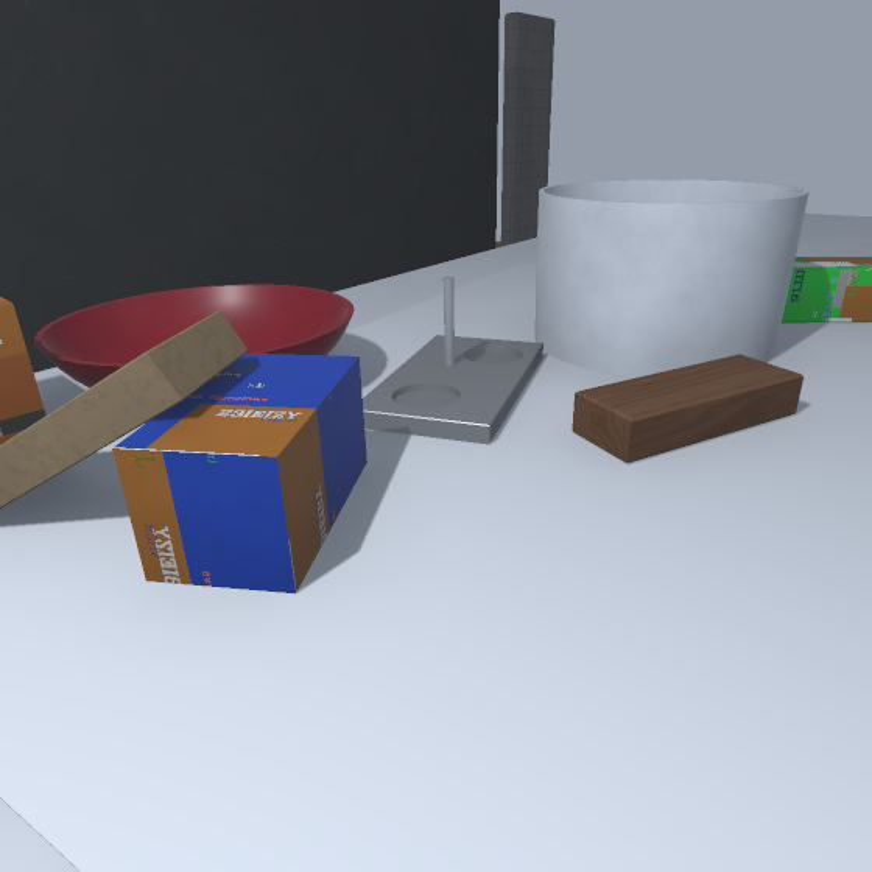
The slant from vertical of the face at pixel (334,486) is 0°.
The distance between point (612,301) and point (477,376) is 0.080 m.
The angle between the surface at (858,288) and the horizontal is 90°.
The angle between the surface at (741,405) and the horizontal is 90°.
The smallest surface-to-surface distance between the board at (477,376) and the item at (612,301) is 0.006 m.
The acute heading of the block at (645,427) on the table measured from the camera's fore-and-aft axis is 64°.
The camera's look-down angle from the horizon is 25°.
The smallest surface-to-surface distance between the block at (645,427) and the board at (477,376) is 0.031 m.
